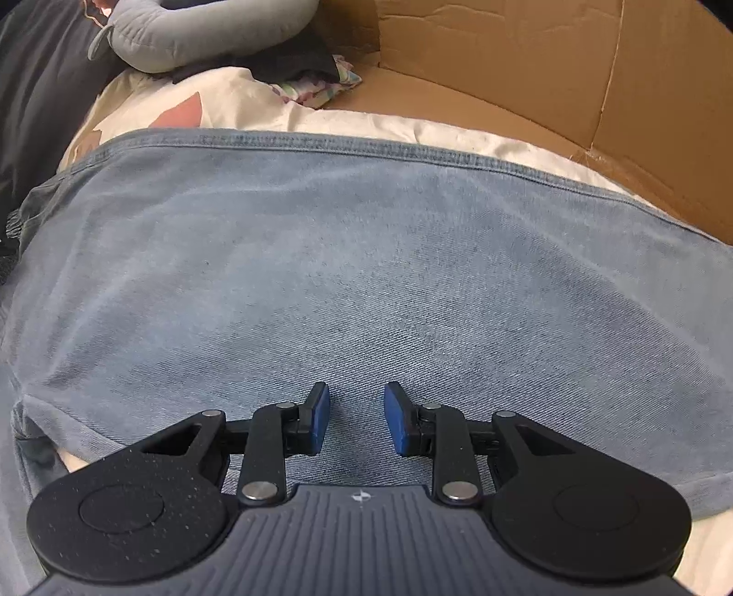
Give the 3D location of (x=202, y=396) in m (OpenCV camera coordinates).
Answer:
(-0.087, 0.046, 0.164)

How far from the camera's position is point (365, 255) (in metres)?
0.19

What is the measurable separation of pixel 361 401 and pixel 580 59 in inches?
13.75

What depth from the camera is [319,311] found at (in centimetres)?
17.9

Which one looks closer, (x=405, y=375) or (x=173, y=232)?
(x=405, y=375)

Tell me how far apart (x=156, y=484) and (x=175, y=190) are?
0.26 m

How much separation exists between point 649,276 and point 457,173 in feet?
0.49

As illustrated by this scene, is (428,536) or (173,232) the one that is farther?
(173,232)

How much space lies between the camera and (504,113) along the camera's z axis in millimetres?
309

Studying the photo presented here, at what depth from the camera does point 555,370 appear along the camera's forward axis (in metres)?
0.14

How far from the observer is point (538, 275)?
170mm

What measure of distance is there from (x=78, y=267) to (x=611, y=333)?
406 mm

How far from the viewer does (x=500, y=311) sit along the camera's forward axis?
0.538 feet

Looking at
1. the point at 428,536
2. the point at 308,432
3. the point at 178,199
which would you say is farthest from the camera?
the point at 178,199

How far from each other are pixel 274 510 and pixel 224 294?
0.16 metres

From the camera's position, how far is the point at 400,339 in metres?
0.17

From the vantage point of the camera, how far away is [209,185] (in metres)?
0.24

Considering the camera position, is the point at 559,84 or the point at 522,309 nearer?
the point at 522,309

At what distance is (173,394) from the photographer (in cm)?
16.6

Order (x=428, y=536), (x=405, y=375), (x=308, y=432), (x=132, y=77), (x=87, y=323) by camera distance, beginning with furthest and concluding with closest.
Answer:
(x=132, y=77) > (x=87, y=323) > (x=405, y=375) > (x=308, y=432) > (x=428, y=536)

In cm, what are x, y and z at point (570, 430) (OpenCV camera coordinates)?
(9.6, 5.5, 13.1)

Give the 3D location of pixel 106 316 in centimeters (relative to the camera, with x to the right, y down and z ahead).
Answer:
(-19.1, 0.4, 19.8)

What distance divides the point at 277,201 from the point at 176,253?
0.08 meters
